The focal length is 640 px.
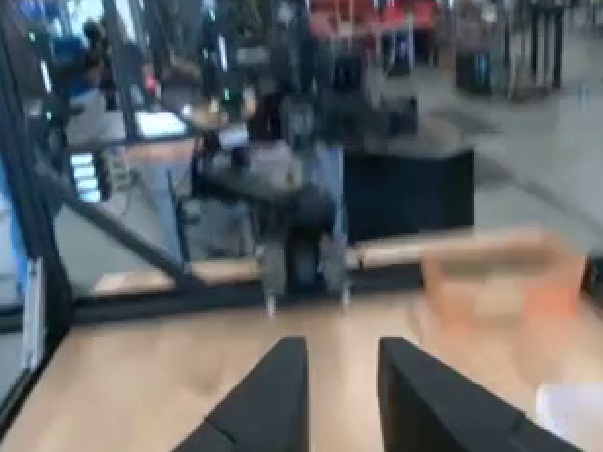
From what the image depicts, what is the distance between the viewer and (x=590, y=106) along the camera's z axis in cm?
519.2

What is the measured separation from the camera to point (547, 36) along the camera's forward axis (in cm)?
491.2

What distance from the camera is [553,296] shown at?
0.807 meters

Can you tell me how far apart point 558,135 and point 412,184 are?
2247mm

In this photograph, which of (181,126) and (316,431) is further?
(181,126)

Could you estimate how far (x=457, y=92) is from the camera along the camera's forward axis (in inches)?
201.58

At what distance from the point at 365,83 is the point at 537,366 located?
38.7cm

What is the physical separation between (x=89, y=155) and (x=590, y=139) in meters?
3.550

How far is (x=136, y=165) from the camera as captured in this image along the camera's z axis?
2.124 m

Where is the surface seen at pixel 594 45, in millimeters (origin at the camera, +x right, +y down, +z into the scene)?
(2228, -1367, 4947)

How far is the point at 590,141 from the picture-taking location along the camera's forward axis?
4.404 metres

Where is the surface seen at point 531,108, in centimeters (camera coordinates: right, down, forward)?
(190.0, -96.6, 535.3)

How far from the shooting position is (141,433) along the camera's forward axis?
0.654 m

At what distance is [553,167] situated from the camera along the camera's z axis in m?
4.041

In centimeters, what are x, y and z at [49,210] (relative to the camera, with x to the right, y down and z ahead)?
(-34.5, -2.1, 86.9)

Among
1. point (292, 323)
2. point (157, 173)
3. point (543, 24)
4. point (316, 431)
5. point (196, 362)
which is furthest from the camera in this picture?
point (543, 24)

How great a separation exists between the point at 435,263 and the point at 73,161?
65.62 inches

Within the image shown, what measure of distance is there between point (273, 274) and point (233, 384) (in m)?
0.224

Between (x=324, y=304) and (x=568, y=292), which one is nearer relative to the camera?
(x=568, y=292)

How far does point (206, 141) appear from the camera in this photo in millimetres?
1047

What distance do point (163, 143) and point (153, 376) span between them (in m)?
1.409

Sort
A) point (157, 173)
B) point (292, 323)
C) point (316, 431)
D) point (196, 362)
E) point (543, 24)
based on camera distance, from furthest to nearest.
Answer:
1. point (543, 24)
2. point (157, 173)
3. point (292, 323)
4. point (196, 362)
5. point (316, 431)

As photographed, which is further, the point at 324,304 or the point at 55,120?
the point at 55,120
